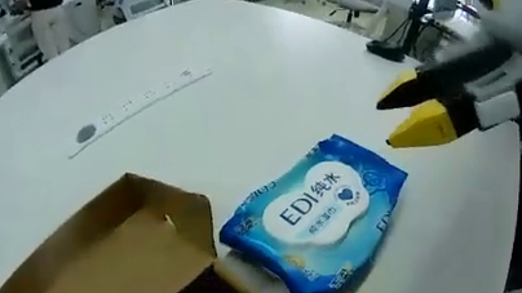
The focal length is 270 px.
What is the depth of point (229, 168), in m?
0.316
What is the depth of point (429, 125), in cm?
16.1
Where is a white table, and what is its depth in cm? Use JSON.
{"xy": [259, 70], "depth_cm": 46.8}
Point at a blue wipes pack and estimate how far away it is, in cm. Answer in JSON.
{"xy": [315, 216], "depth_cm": 23.9}
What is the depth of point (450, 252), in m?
0.275
